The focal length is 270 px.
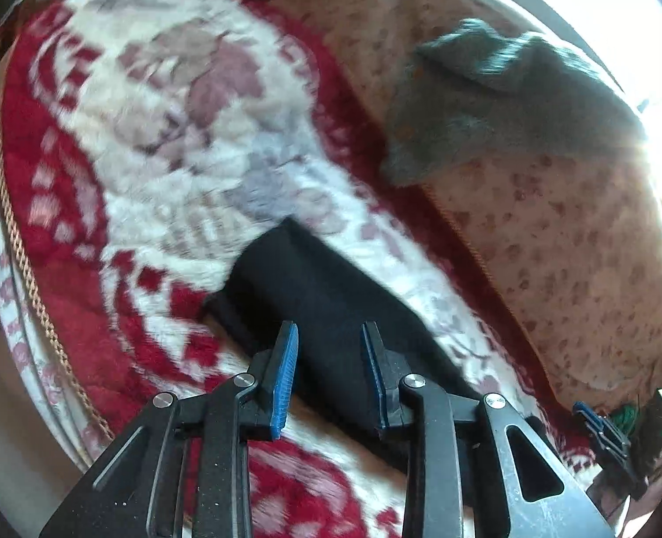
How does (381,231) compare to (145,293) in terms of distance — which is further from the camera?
(381,231)

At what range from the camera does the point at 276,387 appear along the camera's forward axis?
3.03 inches

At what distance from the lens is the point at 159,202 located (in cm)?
19.0

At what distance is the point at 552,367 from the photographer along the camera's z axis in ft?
1.392

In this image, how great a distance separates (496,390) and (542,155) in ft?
1.373

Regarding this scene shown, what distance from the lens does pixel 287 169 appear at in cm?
30.8

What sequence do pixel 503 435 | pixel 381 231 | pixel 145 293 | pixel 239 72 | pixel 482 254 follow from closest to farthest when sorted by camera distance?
pixel 503 435
pixel 145 293
pixel 239 72
pixel 381 231
pixel 482 254

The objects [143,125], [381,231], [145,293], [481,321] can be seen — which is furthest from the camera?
[481,321]

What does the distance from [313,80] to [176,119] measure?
23.3 centimetres

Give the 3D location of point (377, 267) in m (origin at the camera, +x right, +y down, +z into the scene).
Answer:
(0.049, -0.002, 0.282)

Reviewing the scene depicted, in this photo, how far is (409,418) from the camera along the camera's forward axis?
6.7 centimetres

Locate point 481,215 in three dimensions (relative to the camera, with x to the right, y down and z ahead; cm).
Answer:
(25.7, -9.0, 40.7)

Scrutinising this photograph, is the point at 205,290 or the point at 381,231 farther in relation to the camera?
the point at 381,231

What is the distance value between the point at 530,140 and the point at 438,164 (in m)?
0.190

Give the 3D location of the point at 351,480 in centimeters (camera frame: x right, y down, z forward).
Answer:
(1.4, 14.3, 14.3)

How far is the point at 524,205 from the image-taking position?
1.275 ft

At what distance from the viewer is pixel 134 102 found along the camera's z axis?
0.154 meters

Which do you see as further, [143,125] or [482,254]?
[482,254]

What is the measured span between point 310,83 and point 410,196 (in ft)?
0.772

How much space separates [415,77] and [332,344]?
1.460ft

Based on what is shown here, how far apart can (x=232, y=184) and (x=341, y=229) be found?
0.123 meters

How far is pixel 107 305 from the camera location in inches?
5.15

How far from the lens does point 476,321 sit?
36.1 centimetres
